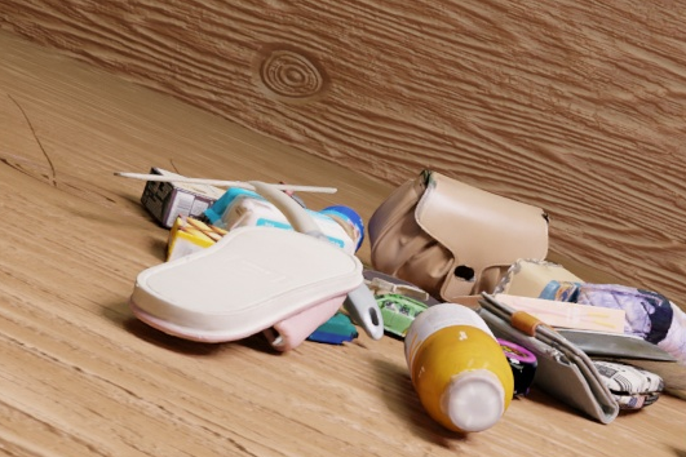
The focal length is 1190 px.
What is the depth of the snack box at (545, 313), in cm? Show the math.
Opposite edges: (480, 295), (624, 315)
True size ≈ 14.6 cm
Apparent size = sqrt((624 - 480)^2 + (315 - 295)^2) = 145 px
Depth = focal length * true size / apparent size = 1190 * 14.6 / 145 = 119.8 cm
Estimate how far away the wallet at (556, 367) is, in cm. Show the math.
Opposite edges: (479, 304), (618, 415)
True size ≈ 15.8 cm
Apparent size = sqrt((618 - 479)^2 + (415 - 304)^2) = 178 px
Depth = focal length * true size / apparent size = 1190 * 15.8 / 178 = 105.6 cm
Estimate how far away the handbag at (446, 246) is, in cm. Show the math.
Opposite edges: (381, 203), (544, 259)
True size ≈ 19.9 cm
Apparent size = sqrt((544 - 381)^2 + (259 - 203)^2) = 172 px
Depth = focal length * true size / apparent size = 1190 * 19.9 / 172 = 137.7 cm
